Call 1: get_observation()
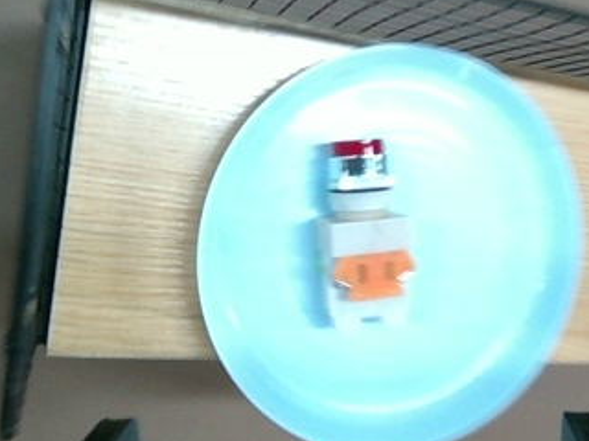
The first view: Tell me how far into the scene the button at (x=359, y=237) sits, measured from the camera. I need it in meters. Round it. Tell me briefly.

Its depth is about 0.31 m.

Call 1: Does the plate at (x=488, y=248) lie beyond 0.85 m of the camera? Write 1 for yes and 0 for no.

0

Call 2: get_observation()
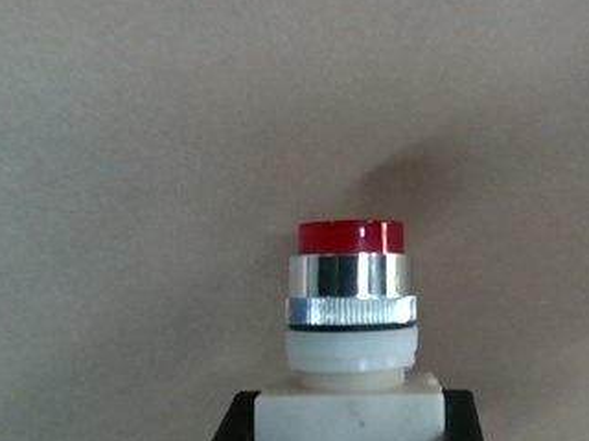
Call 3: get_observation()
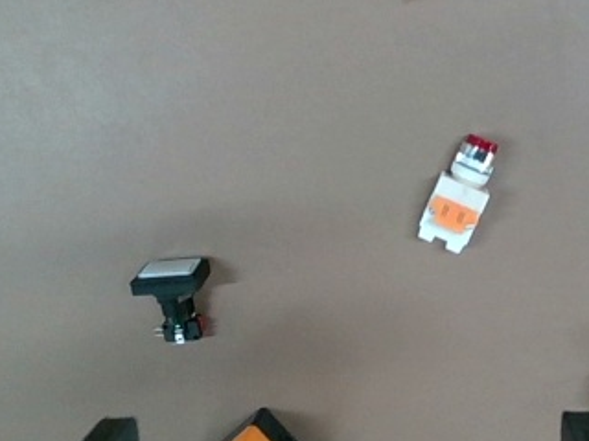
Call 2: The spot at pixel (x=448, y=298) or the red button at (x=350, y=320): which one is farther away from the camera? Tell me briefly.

That would be the spot at pixel (x=448, y=298).

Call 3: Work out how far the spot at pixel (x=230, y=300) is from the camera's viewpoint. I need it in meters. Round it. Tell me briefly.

Roughly 0.57 m.

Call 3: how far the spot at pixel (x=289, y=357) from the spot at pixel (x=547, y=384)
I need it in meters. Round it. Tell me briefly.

That's roughly 0.20 m.

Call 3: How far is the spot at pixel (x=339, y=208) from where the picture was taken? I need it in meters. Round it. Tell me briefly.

Estimated at 0.53 m.

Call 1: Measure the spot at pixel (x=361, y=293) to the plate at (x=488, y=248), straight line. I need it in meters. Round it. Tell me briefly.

It's about 0.08 m.

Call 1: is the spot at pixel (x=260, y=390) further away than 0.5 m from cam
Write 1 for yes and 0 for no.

0

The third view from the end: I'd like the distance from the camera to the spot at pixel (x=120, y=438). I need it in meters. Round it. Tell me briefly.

I'd say 0.15 m.

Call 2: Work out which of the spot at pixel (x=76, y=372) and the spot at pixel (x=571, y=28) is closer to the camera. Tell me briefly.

The spot at pixel (x=571, y=28), it seems.

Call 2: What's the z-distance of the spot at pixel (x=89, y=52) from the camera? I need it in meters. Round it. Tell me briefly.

0.17 m or so.

